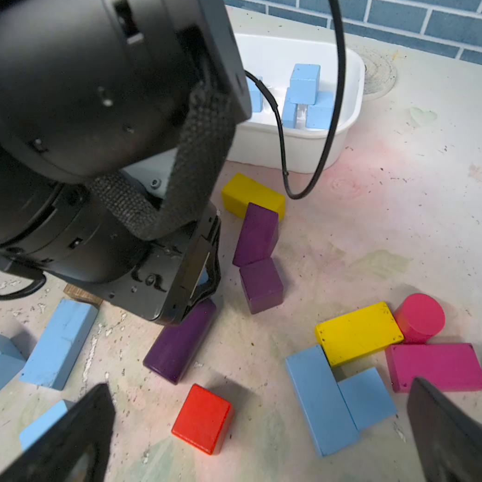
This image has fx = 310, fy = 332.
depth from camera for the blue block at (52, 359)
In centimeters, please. 23.6 cm, roughly.
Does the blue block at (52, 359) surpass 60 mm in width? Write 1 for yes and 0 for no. 0
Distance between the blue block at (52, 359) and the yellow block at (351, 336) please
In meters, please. Around 0.228 m.
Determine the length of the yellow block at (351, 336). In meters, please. Around 0.060 m, longest side.
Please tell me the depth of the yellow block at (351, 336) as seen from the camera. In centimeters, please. It's 23.7 cm away.
